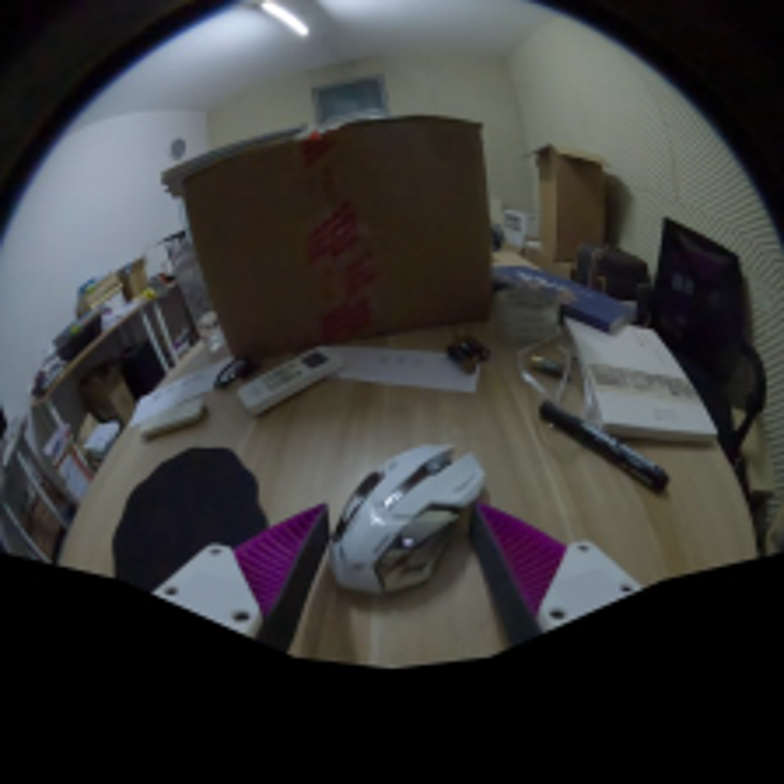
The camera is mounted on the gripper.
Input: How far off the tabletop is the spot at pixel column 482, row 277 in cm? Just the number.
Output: 7.3
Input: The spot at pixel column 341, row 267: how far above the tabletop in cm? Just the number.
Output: 11.5
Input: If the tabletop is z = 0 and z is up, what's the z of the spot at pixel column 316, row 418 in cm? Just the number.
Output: 0.0
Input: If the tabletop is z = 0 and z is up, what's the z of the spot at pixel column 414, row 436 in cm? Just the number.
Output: 0.0
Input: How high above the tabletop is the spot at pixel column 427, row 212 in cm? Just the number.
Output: 17.3
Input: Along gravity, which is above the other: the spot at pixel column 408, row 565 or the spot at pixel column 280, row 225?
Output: spot at pixel column 280, row 225
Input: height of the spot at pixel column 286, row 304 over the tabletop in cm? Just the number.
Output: 8.0
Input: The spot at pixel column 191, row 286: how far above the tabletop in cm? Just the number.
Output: 13.8
